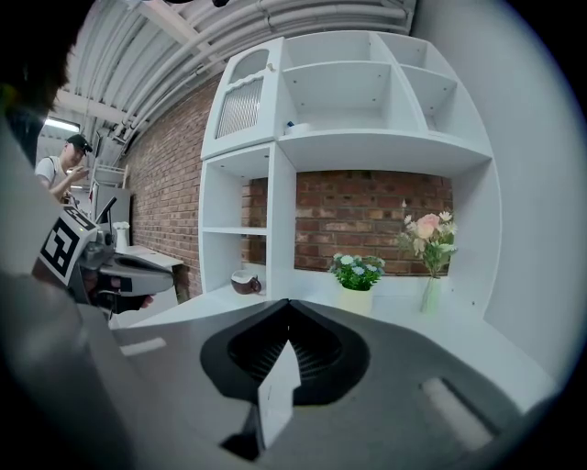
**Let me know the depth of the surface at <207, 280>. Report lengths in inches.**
17.8 in

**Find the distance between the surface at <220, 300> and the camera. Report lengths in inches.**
16.6 in

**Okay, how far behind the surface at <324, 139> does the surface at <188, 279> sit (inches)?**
23.5 in

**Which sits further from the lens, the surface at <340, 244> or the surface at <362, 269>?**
The surface at <340, 244>

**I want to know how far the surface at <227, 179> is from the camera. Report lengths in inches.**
20.7 in

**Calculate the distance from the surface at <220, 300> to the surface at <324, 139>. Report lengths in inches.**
23.3 in

